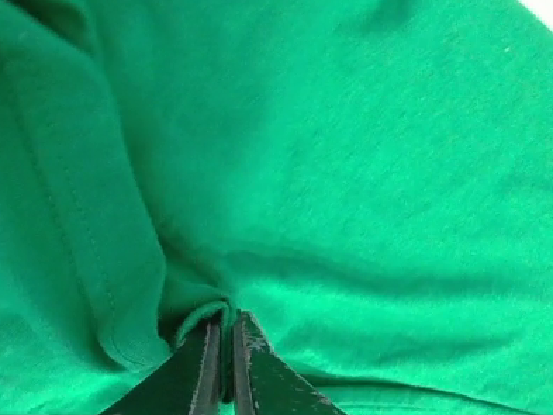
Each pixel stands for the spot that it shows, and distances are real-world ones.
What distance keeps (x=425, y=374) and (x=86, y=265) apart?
0.477 feet

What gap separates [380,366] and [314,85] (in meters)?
0.113

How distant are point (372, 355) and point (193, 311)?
0.271ft

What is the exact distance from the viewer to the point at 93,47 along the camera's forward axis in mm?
123

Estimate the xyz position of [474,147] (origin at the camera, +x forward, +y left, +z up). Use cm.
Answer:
(18.3, -6.2, 1.9)

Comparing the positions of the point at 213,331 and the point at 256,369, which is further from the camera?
the point at 213,331

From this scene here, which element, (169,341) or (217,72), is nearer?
(217,72)

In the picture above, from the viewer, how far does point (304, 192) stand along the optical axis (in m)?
0.165

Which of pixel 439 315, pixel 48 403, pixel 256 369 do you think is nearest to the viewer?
pixel 256 369

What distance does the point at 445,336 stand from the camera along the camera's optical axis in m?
0.218

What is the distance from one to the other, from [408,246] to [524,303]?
0.235 feet

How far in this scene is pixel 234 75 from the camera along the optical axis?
0.135 meters

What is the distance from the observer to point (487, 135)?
18.2 cm

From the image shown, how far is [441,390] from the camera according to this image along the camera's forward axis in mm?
232

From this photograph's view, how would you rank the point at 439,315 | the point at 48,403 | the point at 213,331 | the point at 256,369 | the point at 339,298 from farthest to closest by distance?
1. the point at 439,315
2. the point at 339,298
3. the point at 48,403
4. the point at 213,331
5. the point at 256,369

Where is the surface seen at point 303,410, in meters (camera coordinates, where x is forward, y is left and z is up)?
(0.080, -0.004, -0.030)

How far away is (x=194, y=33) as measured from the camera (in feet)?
0.420

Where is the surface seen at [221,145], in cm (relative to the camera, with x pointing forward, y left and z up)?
(14.4, 1.5, 1.6)

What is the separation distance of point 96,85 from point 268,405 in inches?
3.24

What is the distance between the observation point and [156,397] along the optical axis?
84mm

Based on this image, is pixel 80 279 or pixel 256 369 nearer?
pixel 256 369

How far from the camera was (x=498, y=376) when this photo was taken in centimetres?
24.6

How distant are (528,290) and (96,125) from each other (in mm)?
180
